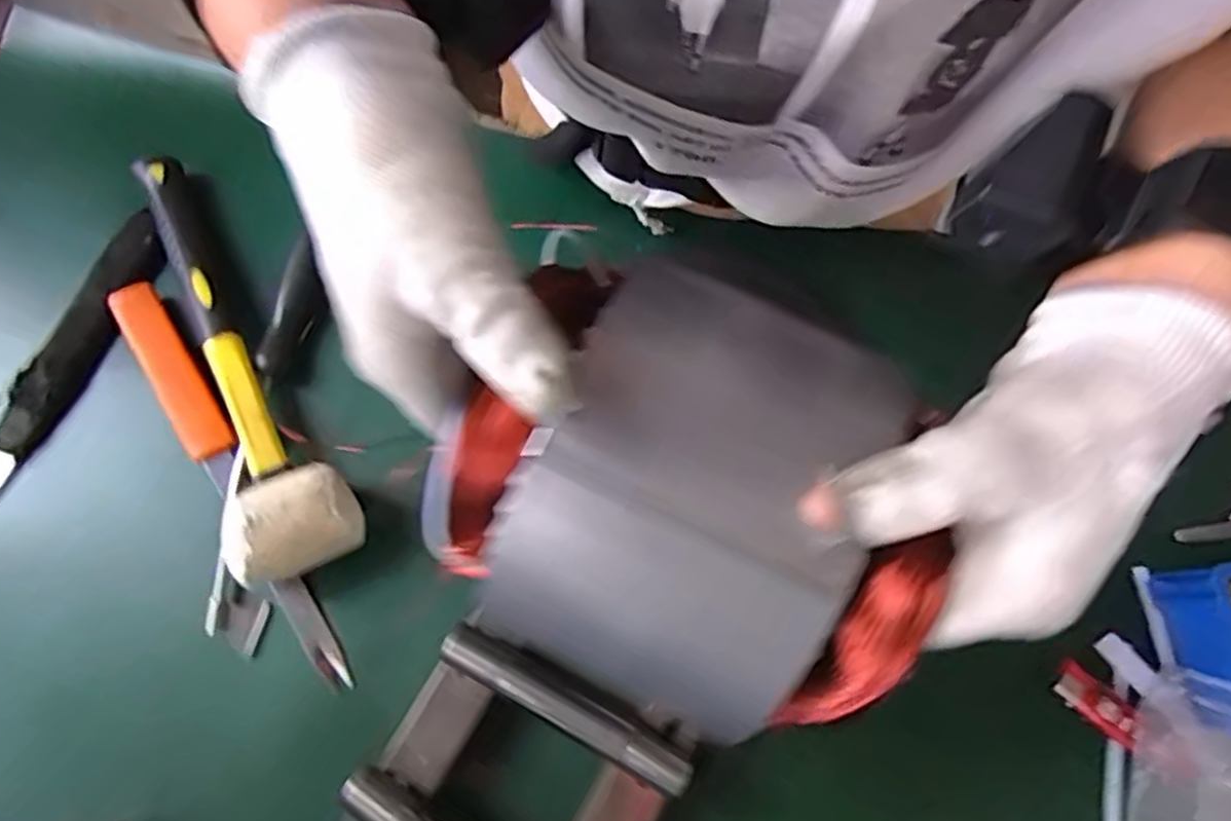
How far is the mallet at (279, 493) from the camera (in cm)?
41.9
